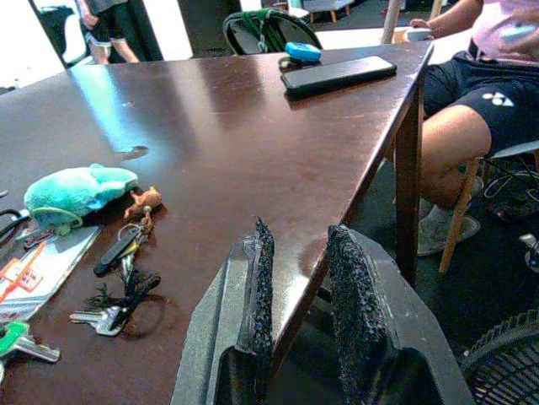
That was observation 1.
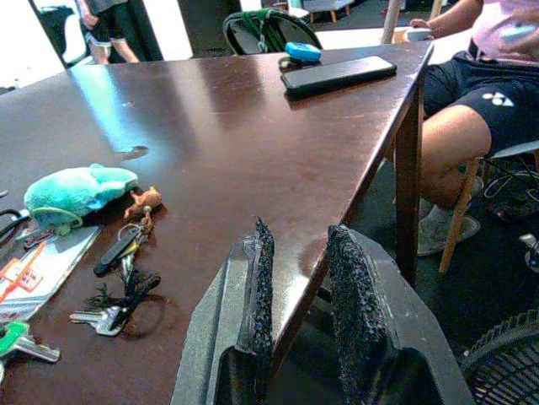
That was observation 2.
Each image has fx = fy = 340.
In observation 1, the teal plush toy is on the left.
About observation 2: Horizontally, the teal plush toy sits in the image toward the left.
